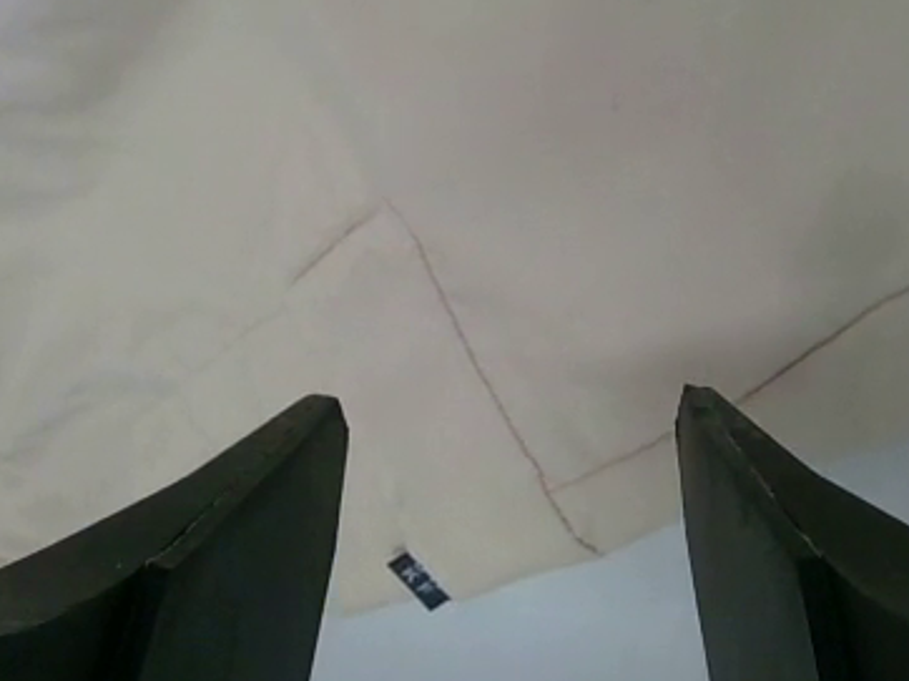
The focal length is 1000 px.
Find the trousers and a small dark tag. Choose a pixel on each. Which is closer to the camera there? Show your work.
Trousers: pixel (616, 1), depth ≈ 22.6 cm
Small dark tag: pixel (415, 581), depth ≈ 33.9 cm
Comparison: 22.6 < 33.9
Answer: trousers
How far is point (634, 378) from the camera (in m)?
0.258
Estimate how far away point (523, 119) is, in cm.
25.1
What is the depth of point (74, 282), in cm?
39.2
